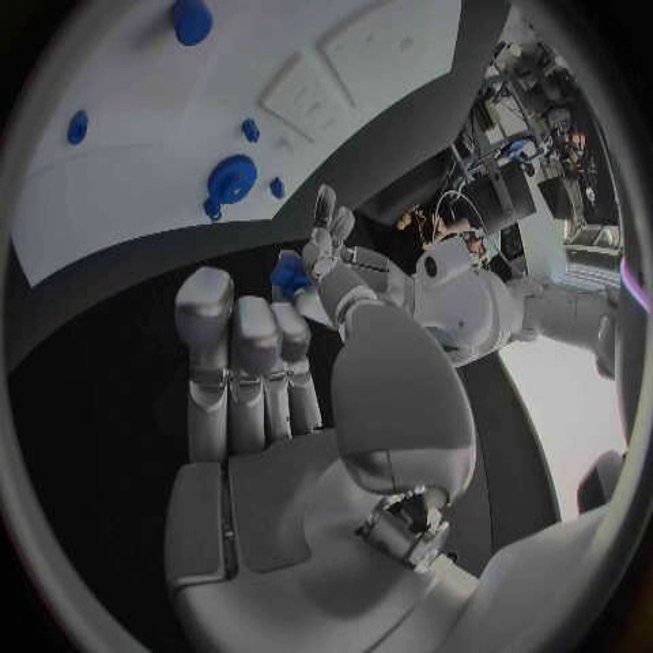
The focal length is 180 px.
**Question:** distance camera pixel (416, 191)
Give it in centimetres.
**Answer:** The camera is 111.4 cm from pixel (416, 191).

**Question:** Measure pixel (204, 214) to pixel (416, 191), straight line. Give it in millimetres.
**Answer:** Looks like 1436 mm.

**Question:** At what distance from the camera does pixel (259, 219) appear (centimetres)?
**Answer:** The camera is 33.1 cm from pixel (259, 219).

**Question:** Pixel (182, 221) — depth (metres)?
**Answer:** It's 0.178 m away.

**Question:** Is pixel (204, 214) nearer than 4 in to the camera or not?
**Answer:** No.

